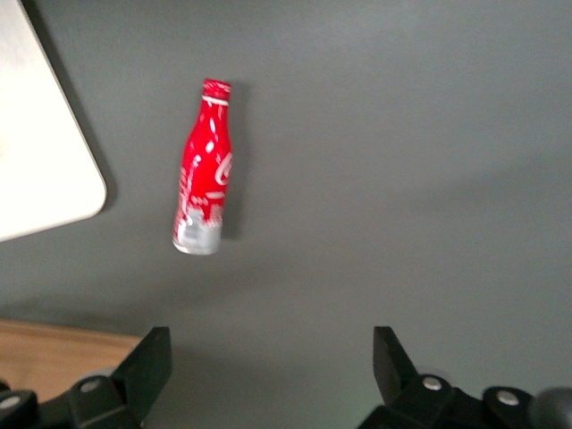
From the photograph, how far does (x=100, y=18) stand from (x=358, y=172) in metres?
0.323

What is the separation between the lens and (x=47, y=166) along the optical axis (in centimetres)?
38.8

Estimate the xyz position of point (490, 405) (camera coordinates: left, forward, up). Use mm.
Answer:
(-52, 88, -49)

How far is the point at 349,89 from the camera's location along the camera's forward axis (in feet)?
1.267

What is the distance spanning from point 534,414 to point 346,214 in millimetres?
354

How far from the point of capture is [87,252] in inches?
16.78

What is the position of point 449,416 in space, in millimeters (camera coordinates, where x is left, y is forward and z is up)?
(-39, 84, -50)

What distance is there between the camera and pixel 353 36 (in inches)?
14.54

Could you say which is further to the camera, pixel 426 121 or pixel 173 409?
pixel 173 409

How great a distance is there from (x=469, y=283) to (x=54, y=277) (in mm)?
551

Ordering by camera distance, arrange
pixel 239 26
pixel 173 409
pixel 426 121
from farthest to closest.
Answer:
pixel 173 409
pixel 426 121
pixel 239 26

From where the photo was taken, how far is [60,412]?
0.300ft

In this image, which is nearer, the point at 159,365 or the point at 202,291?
the point at 159,365

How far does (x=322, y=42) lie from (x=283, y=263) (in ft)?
0.867

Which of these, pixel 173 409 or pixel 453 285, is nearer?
pixel 453 285

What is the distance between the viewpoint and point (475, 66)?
38.7 cm

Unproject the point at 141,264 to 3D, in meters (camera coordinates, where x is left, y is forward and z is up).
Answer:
(0.189, 0.436, -0.064)

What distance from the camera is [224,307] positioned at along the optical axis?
46.3 centimetres

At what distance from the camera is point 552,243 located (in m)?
0.466

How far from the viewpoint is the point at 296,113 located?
1.282 ft

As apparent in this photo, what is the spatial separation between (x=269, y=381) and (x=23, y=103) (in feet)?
1.533

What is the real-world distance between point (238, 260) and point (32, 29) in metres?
0.328

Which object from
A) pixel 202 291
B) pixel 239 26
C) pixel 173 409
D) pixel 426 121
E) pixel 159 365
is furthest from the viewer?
pixel 173 409
